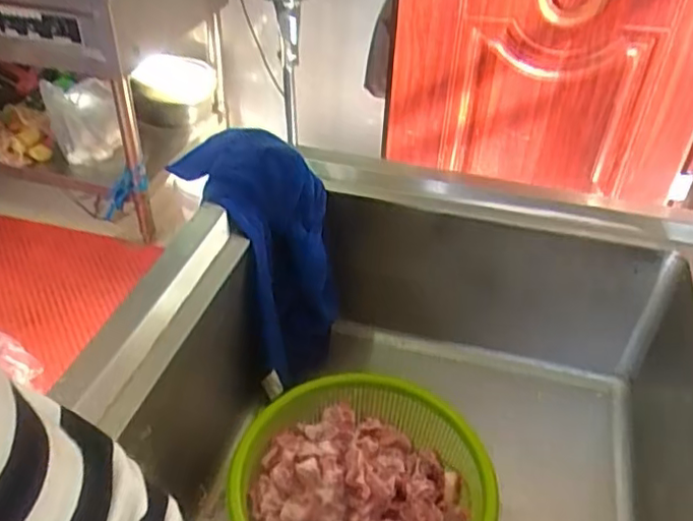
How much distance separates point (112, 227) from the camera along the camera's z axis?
79.31 inches

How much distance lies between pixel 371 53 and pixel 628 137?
744 millimetres

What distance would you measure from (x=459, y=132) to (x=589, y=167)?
409 mm

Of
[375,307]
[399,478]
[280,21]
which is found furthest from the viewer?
[280,21]

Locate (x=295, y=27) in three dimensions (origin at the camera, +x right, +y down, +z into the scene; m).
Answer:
(-0.129, -0.585, 1.646)

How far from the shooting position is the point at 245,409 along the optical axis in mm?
954

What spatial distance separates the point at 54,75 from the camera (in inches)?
83.40

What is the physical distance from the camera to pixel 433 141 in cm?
173.7

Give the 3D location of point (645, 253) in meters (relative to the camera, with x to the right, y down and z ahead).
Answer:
(0.369, -0.008, 0.807)

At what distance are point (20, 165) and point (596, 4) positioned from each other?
1.64m

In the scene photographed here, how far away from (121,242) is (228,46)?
0.77 m

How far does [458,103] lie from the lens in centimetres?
169.6

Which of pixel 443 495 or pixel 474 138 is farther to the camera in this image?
pixel 474 138

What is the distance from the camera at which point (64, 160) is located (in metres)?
1.91

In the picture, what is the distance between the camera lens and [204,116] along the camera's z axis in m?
2.02

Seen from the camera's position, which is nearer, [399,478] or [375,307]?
[399,478]

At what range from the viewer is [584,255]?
84.3 centimetres

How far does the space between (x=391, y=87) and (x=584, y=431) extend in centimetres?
112.9

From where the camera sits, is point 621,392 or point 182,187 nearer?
point 621,392

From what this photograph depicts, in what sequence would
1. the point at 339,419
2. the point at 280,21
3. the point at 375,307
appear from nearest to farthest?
the point at 339,419
the point at 375,307
the point at 280,21

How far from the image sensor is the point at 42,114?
1917mm

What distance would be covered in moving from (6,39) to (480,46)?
3.861ft

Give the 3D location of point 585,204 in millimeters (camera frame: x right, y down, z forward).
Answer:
(316, -74, 863)
